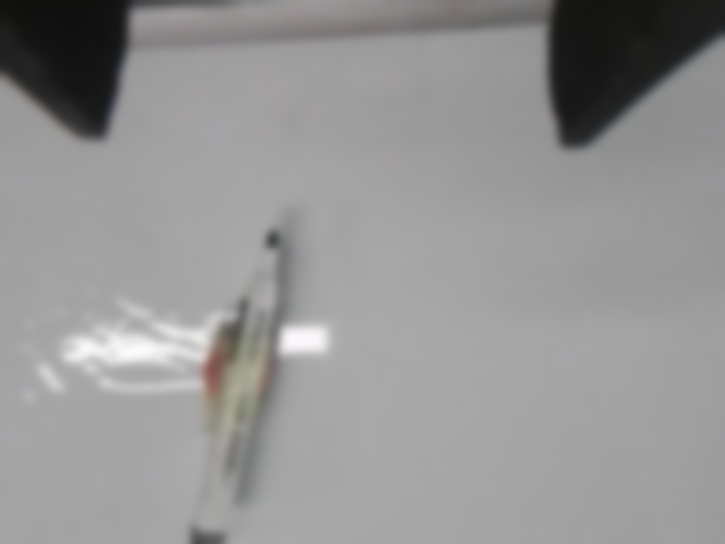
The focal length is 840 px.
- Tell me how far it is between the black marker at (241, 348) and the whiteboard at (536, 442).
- Close to 5.3 inches.
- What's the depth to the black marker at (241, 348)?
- The black marker at (241, 348) sits about 13.9 inches away.
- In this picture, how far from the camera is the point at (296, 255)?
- It's roughly 14.8 inches from the lens.
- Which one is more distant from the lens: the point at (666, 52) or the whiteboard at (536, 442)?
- It's the whiteboard at (536, 442).
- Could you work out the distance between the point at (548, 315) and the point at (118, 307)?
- Approximately 7.5 inches.
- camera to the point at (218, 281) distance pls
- It's 14.8 inches away.
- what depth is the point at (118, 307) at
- The depth is 14.9 inches.
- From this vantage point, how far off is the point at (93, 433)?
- Its depth is about 14.8 inches.
